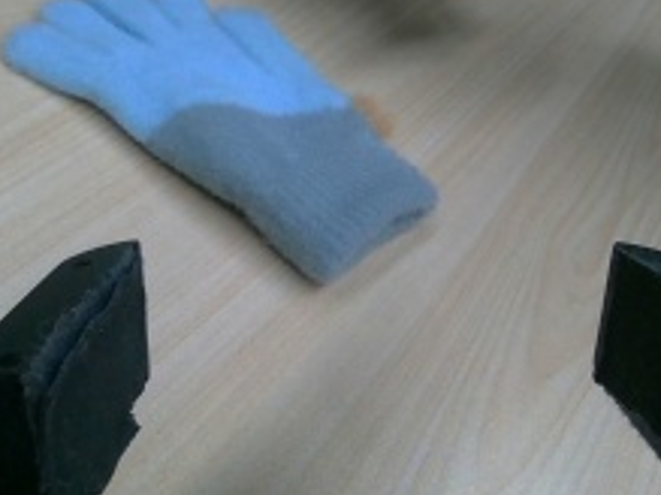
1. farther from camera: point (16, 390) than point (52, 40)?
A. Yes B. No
B
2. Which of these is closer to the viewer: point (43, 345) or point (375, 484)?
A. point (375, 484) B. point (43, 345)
B
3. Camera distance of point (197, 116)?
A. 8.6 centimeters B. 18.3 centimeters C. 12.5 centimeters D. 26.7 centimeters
B
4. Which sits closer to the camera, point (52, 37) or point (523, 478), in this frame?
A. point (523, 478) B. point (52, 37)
A
